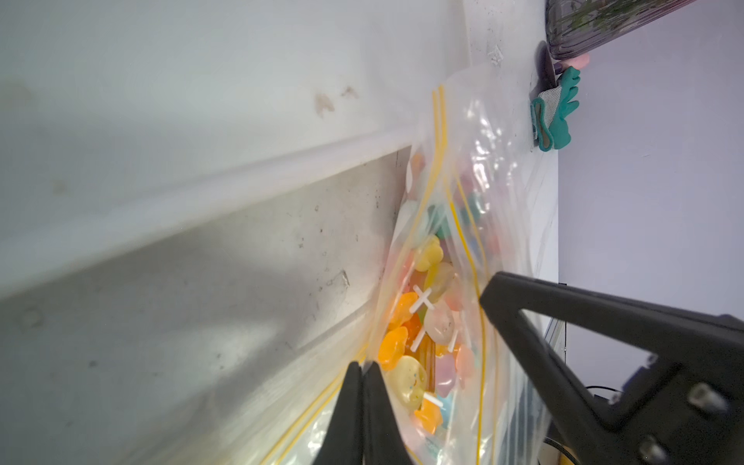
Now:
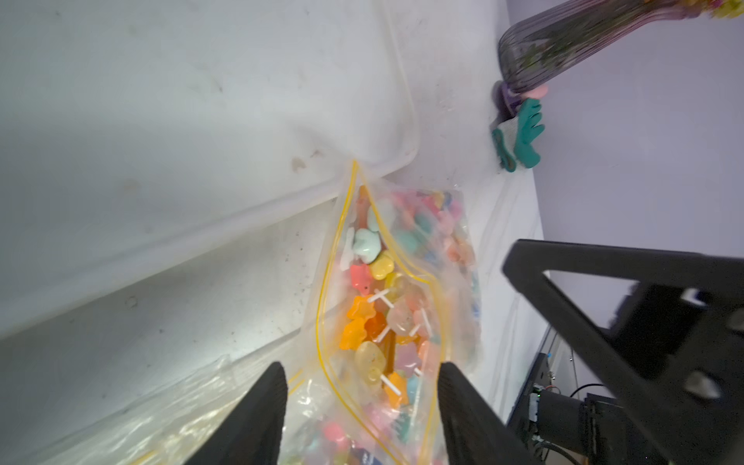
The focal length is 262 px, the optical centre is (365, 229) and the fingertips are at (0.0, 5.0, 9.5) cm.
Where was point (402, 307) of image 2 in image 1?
[442, 309]
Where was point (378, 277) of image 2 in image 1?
[420, 268]
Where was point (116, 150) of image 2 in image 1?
out of view
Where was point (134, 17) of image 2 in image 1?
out of view
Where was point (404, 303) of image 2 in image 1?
[444, 304]
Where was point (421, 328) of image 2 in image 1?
[459, 334]
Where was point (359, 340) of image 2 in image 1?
[399, 353]
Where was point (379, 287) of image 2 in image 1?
[420, 283]
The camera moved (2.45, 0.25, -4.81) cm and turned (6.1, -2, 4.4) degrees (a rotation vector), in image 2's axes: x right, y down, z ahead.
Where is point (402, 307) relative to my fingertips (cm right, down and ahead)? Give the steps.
Same point in image 1: (442, 309)
Lens distortion: small
Corrected for the turn = (442, 309) rotated by (-6.1, 2, -4.4) degrees = (463, 335)
Shift in x = 463 - 402 = 61 px
Pixels from centre = 463 - 365 = 98 px
Depth = (focal length · move right - pixels from centre · move ahead) / shift = (262 · 2.45 - 98 · (-4.81)) / 61 = (641.9 - (-471.38)) / 61 = 1113.28 / 61 = 18.3 cm
Right of the camera ≈ 2.5 cm
Down from the camera ≈ 5.1 cm
Offset = (right, down, depth) - fingertips = (2.5, 5.1, 18.3) - (0.0, 5.0, 9.5) = (2.5, 0.1, 8.8) cm
Between the fingers? no
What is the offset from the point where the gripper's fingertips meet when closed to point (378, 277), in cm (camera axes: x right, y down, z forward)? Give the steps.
Same point in image 1: (420, 268)
Lens distortion: small
Corrected for the turn = (420, 268) rotated by (-6.1, 2, -4.4) degrees = (435, 293)
Shift in x = 435 - 378 = 57 px
Pixels from centre = 435 - 365 = 70 px
Depth = (focal length · move right - pixels from centre · move ahead) / shift = (262 · 2.45 - 70 · (-4.81)) / 57 = (641.9 - (-336.7)) / 57 = 978.6 / 57 = 17.2 cm
Right of the camera ≈ 0.8 cm
Down from the camera ≈ 2.9 cm
Offset = (right, down, depth) - fingertips = (0.8, 2.9, 17.2) - (0.0, 5.0, 9.5) = (0.8, -2.1, 7.7) cm
Between the fingers? no
